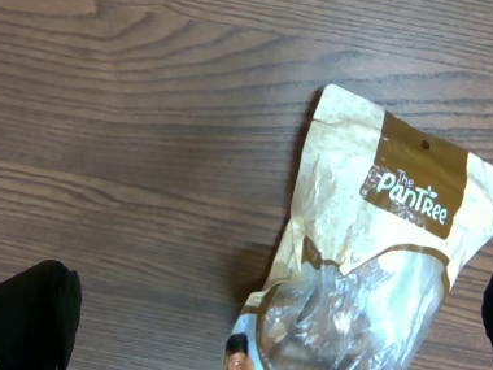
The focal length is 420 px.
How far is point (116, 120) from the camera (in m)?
0.30
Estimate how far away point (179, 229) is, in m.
0.30
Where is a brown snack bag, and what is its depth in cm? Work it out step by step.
Location: (400, 199)
Edge pixels: (286, 229), (447, 290)
Apparent span = sqrt((447 - 286)**2 + (290 - 229)**2) = 172 px
True span ~ 11.5 cm
Depth = focal length * true span / apparent span = 420 * 11.5 / 172 = 28.1 cm
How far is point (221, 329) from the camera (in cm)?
29.8
